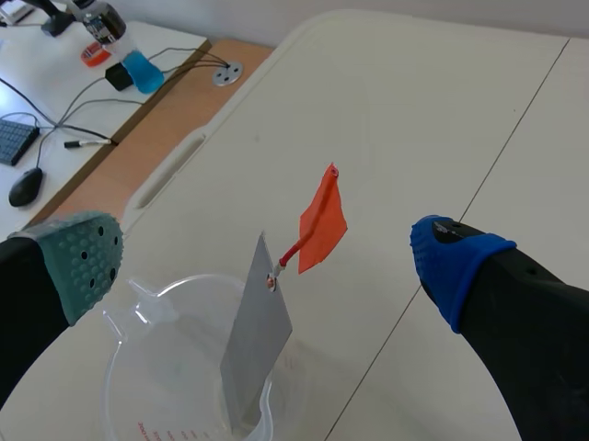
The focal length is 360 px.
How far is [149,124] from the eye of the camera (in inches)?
31.41

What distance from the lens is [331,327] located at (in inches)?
9.95

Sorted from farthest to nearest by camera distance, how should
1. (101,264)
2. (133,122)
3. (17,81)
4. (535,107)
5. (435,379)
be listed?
(17,81) > (133,122) > (535,107) > (435,379) > (101,264)

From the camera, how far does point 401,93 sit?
0.34 metres

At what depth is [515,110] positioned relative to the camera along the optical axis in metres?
0.29

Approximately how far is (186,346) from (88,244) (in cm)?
15.1

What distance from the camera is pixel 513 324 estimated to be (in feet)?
0.25

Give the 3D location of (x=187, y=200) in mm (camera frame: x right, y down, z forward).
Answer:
(-110, -17, 351)

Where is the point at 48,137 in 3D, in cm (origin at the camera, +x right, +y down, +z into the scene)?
(-61.8, -20.0, 87.4)

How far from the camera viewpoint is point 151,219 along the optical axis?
0.35 m

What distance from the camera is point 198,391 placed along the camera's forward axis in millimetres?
251

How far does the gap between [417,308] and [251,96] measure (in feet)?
0.93

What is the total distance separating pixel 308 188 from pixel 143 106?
669 millimetres

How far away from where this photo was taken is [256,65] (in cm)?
78.8

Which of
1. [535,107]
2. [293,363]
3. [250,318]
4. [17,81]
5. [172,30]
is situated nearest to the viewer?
[250,318]

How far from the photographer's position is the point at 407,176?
293 mm

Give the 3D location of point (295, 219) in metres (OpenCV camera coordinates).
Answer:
(-0.003, 0.000, 0.305)

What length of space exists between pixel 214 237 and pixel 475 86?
26.6cm

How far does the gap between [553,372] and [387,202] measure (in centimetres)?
22.6

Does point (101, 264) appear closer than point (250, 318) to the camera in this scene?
Yes

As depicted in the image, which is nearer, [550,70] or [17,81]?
[550,70]

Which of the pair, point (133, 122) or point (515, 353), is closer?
point (515, 353)

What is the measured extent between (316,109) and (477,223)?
0.19m
